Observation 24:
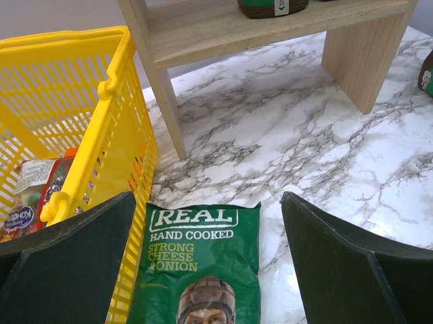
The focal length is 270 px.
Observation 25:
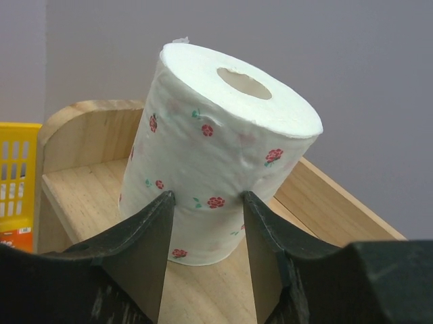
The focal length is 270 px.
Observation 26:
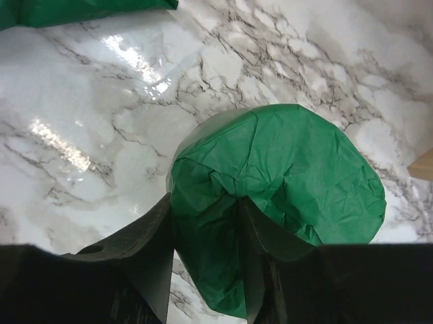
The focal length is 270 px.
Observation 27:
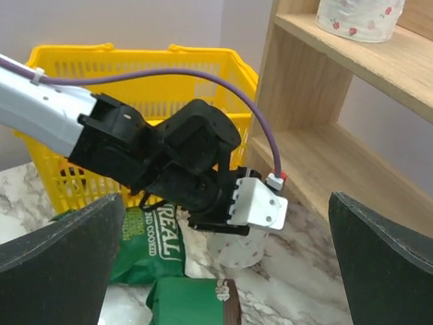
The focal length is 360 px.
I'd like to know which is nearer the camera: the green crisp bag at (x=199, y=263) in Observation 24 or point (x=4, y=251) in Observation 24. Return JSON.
{"answer": "point (x=4, y=251) in Observation 24"}
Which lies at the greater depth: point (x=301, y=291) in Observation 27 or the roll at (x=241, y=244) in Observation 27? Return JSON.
{"answer": "point (x=301, y=291) in Observation 27"}
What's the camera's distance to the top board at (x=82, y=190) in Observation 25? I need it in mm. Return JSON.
{"answer_mm": 196}
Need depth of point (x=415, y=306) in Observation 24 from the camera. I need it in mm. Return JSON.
{"answer_mm": 55}
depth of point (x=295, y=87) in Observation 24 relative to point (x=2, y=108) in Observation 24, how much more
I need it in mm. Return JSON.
{"answer_mm": 149}
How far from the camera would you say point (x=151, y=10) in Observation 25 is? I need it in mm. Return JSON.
{"answer_mm": 426}
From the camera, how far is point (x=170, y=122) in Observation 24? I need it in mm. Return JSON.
{"answer_mm": 452}
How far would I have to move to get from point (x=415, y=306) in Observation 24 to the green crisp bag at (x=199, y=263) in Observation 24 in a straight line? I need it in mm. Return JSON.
{"answer_mm": 332}
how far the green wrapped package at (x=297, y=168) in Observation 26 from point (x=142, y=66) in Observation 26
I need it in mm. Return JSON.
{"answer_mm": 169}
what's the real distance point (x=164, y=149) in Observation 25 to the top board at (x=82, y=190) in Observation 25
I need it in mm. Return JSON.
{"answer_mm": 96}
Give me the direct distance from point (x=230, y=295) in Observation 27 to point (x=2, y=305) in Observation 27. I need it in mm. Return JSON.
{"answer_mm": 468}
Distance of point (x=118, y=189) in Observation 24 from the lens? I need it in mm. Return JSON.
{"answer_mm": 335}
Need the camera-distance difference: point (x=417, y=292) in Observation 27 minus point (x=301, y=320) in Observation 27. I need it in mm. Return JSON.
{"answer_mm": -529}
